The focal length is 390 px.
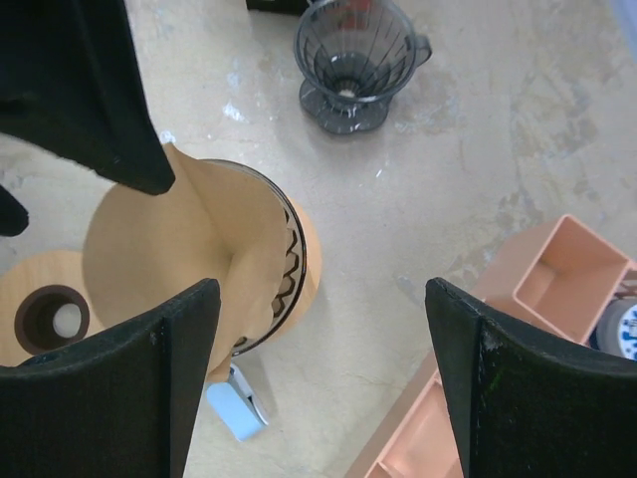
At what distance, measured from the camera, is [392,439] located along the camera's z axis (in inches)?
12.22

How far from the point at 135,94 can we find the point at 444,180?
321 millimetres

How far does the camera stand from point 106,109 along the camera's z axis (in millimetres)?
125

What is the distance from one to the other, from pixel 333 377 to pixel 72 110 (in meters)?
0.304

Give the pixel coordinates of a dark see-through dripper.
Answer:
(353, 60)

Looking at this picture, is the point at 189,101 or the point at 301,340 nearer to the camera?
the point at 301,340

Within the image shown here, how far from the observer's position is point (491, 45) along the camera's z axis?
43.1 centimetres

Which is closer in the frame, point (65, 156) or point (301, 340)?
point (65, 156)

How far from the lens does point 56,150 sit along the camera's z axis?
11.3 centimetres

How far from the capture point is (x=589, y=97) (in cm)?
42.8

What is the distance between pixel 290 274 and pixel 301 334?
17.7cm

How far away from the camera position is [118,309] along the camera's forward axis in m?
0.195

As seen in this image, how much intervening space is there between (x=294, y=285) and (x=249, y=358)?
181mm

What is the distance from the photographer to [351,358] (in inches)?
14.23

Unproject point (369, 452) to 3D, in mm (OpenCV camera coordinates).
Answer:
(38, 176, 328)

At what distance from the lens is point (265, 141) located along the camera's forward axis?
0.393 metres

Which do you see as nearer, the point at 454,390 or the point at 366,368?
the point at 454,390

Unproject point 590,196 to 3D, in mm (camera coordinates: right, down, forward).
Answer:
(279, -50, 406)
